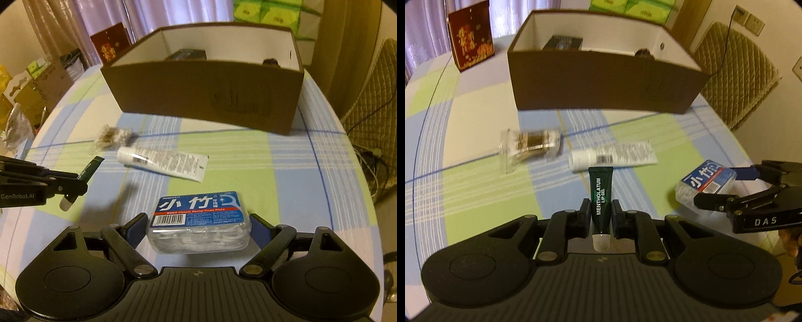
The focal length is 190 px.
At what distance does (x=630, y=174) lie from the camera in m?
0.260

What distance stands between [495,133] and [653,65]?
10.19 inches

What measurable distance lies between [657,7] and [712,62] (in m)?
0.473

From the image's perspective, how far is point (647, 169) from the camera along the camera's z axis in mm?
271

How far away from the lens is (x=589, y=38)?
1.279ft

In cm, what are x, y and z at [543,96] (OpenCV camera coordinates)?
(-9.2, -9.7, 26.2)

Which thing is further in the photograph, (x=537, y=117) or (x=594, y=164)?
(x=537, y=117)

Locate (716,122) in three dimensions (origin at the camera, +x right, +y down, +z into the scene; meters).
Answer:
(0.267, -0.087, 0.374)

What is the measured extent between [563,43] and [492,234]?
0.394 meters

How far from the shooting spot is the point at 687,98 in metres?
0.314

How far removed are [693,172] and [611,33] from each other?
387 millimetres

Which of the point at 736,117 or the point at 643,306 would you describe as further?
the point at 736,117

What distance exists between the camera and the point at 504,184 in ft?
0.705

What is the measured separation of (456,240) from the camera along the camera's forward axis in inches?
6.26

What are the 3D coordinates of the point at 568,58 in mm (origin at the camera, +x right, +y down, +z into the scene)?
(-46, -131, 211)

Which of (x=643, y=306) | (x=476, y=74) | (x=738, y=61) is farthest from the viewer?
(x=738, y=61)

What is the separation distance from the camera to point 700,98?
1.353 ft

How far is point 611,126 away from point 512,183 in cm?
17.6

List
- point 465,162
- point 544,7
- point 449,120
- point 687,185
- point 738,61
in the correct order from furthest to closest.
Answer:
point 544,7, point 738,61, point 449,120, point 465,162, point 687,185

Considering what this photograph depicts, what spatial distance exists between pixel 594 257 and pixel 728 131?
0.449 m

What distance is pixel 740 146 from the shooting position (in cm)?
35.3

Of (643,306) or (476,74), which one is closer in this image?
(643,306)

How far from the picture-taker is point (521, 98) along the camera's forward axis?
25.6 cm
